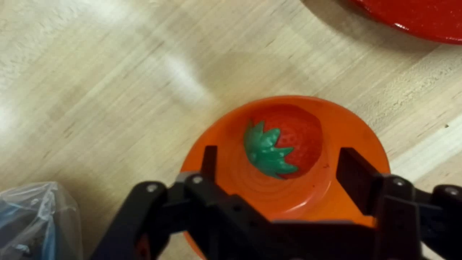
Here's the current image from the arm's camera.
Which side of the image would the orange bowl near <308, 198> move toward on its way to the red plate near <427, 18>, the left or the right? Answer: Right
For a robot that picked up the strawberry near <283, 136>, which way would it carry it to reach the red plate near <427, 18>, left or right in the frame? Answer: Right
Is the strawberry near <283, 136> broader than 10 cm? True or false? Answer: False
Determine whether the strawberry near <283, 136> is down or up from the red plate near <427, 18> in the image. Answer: Down
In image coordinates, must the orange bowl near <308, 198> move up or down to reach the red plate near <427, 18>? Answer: Up
